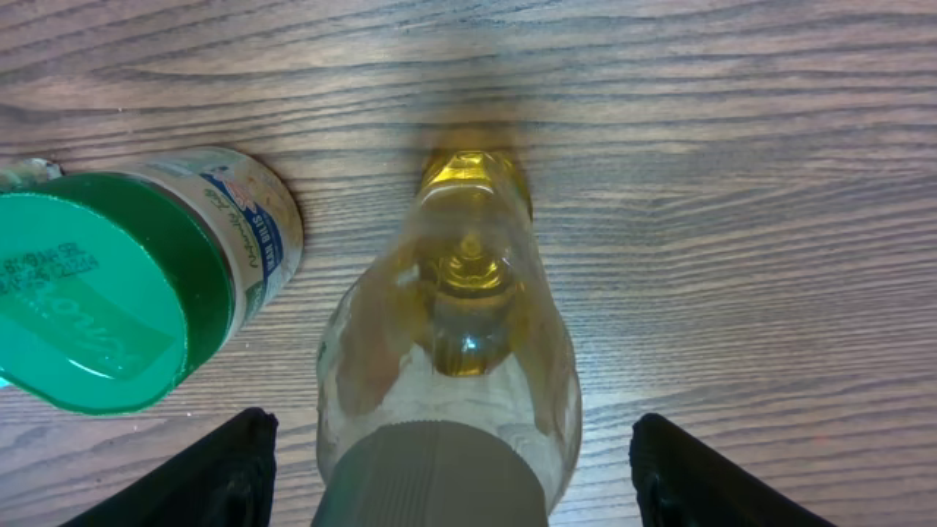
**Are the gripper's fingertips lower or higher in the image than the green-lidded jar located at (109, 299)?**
lower

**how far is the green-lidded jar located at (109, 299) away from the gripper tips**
0.100 m

